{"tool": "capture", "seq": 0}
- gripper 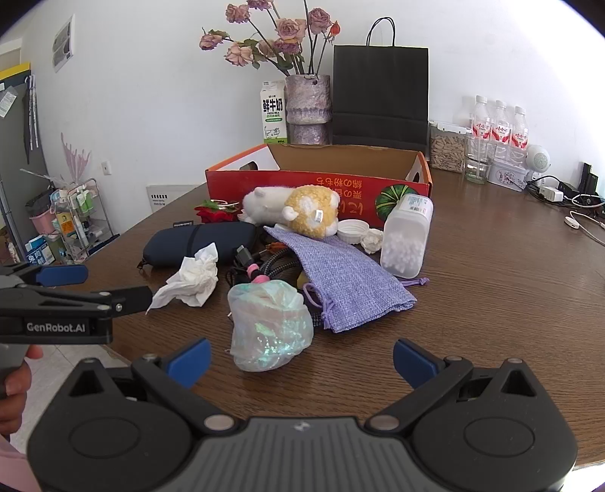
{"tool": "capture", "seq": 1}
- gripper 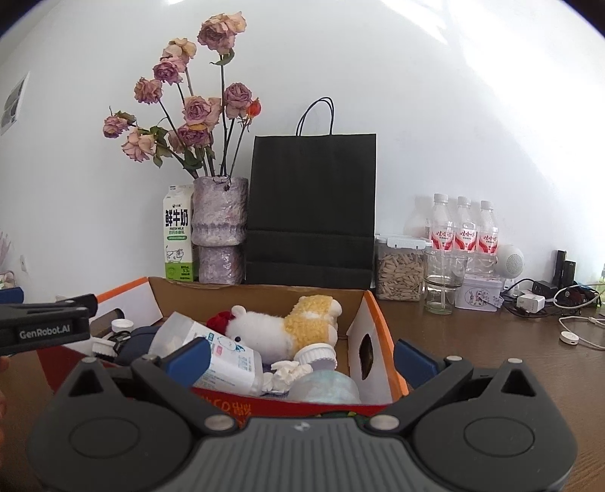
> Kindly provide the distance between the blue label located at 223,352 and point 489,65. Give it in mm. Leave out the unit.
894
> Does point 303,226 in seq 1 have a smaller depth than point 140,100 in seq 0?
yes
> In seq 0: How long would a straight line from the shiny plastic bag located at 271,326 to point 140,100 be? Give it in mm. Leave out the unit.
1375
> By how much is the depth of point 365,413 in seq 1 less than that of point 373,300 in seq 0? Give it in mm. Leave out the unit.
89
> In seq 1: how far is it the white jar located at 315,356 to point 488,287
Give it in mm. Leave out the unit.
434
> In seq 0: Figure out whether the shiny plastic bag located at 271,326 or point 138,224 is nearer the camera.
shiny plastic bag located at 271,326
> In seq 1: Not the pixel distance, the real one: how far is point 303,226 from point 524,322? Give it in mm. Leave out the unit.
492
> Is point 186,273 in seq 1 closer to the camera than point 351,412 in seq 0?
no
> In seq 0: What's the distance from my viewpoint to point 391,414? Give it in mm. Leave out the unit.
59
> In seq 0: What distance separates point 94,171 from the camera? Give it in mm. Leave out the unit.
1351
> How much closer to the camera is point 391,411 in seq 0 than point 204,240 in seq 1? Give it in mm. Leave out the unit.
515
